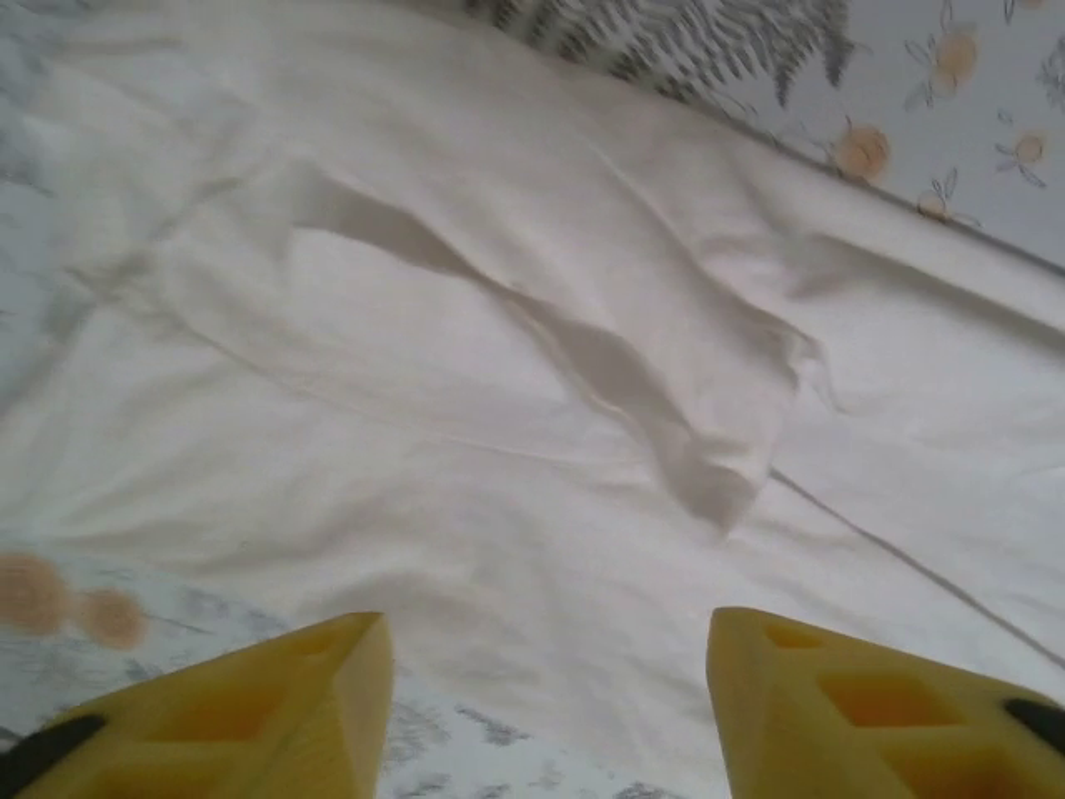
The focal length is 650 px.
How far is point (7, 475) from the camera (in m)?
0.274
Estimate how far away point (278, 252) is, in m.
0.252
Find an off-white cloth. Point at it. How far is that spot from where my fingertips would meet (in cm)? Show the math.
Where the fingertips would meet: pixel (550, 637), depth ≈ 9.4 cm
Off-white cloth: pixel (460, 337), depth ≈ 25.2 cm
Ahead = object depth − fingertip depth = 25.2 − 9.4 = 15.8 cm
Right of the fingertips ≈ -3.2 cm
Down from the fingertips ≈ -5.9 cm
Straight-line distance = √(ahead² + right² + down²) = √(15.8² + (-3.2)² + (-5.9)²) = 17.2 cm
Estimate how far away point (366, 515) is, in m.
0.266
